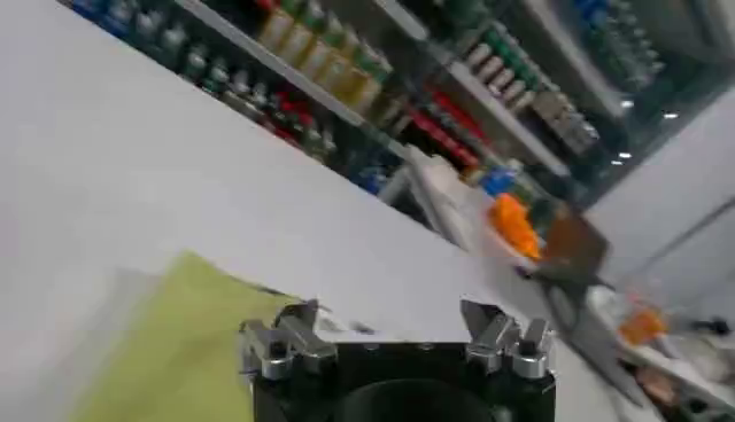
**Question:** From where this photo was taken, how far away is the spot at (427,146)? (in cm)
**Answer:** That's 151.4 centimetres.

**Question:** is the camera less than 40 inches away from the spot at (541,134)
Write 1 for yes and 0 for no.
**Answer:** 0

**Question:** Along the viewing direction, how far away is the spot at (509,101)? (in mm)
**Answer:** 1518 millimetres or so.

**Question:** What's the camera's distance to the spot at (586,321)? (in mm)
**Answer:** 1074 millimetres.

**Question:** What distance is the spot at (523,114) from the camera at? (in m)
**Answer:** It's about 1.586 metres away.

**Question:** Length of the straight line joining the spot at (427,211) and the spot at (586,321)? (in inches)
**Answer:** I'd say 21.7 inches.

